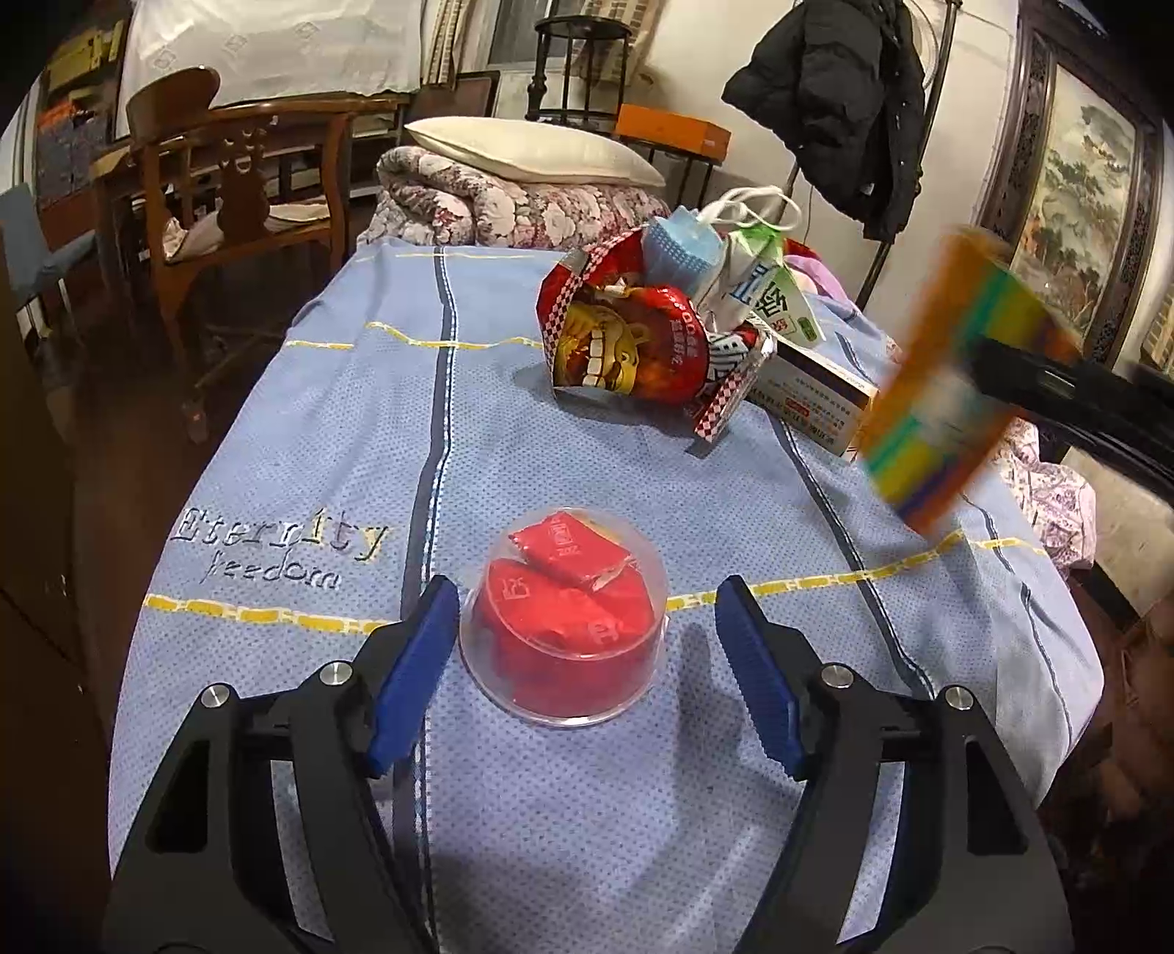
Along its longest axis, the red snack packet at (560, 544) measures 24 millimeters.
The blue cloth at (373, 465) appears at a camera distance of 153 millimeters.
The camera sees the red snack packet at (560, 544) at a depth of 107 millimeters.
